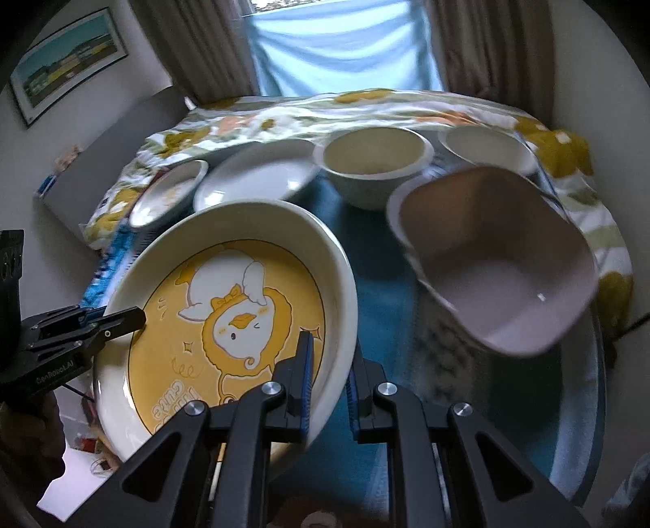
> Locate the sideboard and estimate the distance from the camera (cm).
I can't answer that: there isn't a sideboard in the photo.
> Camera distance of the mauve square bowl located at x=495, y=260? Report lengths in cm.
18.4 cm
